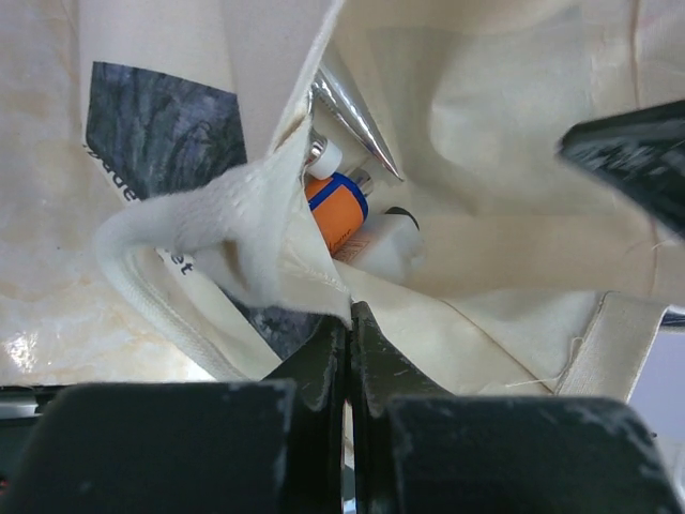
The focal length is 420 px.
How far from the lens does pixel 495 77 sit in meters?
0.283

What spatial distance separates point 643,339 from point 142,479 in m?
0.239

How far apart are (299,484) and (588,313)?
222 millimetres

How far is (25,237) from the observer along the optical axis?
24.8 cm

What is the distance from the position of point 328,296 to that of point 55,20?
255mm

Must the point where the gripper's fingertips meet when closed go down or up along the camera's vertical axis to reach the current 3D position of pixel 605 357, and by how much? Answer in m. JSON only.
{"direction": "down", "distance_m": 0.031}

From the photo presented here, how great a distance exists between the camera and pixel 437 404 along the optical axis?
1.30 inches

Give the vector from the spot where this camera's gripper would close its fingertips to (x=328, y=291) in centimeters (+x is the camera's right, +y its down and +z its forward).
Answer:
(-0.7, -0.8, -1.6)

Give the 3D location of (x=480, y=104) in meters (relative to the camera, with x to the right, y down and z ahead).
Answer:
(0.093, -0.108, 0.293)

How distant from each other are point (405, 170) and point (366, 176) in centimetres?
3.2

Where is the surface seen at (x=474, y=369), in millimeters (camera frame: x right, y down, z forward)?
(70, 62, 230)

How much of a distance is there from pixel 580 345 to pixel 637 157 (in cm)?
10.3

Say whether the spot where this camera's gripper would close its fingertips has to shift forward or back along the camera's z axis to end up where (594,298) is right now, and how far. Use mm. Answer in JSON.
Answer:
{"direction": "forward", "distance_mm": 74}

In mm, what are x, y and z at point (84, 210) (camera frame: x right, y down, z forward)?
(-169, -30, 265)

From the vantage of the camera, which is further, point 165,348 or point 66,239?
point 165,348

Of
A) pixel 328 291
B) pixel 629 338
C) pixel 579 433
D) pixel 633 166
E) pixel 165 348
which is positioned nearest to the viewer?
pixel 579 433

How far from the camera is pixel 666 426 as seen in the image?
698mm

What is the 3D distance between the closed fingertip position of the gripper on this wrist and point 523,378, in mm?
127

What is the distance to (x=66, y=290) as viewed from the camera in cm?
26.4

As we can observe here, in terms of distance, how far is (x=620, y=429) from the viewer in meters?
0.032

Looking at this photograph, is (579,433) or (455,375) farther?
(455,375)

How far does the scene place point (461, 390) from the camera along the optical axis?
22.3 centimetres

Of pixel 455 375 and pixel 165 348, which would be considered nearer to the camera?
pixel 455 375

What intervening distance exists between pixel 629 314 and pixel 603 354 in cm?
2.5

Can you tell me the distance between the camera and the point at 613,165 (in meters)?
0.166

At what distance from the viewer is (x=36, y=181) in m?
0.249

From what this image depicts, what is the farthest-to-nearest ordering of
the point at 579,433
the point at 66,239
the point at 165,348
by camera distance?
1. the point at 165,348
2. the point at 66,239
3. the point at 579,433
